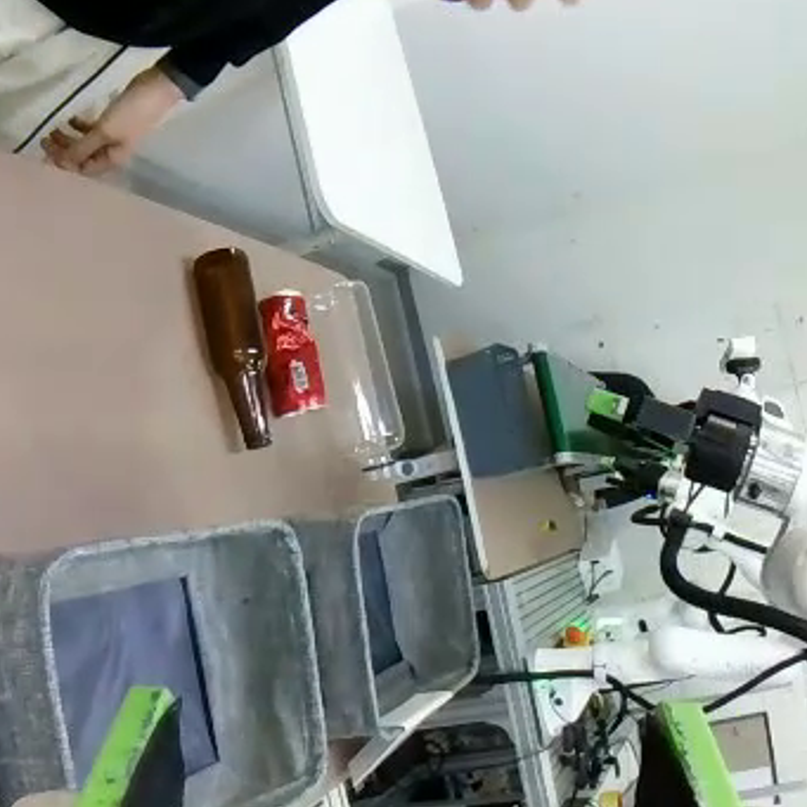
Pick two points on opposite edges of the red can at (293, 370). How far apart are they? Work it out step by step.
Real size ≈ 12.9 cm
Opposite edges: (279, 294), (301, 413)
Apparent size = √((301 − 279)² + (413 − 294)²) = 121 px
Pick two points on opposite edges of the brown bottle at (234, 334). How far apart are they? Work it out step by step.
Real size ≈ 19.9 cm
Opposite edges: (217, 249), (257, 449)
Apparent size = √((257 − 217)² + (449 − 249)²) = 204 px
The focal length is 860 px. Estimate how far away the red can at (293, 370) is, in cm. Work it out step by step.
Depth = focal length × real size ÷ apparent size = 860 × 12.9 ÷ 121 = 91.7 cm
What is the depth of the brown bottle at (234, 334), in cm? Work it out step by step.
Depth = focal length × real size ÷ apparent size = 860 × 19.9 ÷ 204 = 83.9 cm
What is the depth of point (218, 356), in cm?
80.5
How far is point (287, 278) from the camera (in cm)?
100.4
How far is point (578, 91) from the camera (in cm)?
267.7
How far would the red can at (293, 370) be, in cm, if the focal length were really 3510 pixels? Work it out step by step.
Depth = focal length × real size ÷ apparent size = 3510 × 12.9 ÷ 121 = 374.2 cm
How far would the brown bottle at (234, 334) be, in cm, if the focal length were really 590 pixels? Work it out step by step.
Depth = focal length × real size ÷ apparent size = 590 × 19.9 ÷ 204 = 57.6 cm
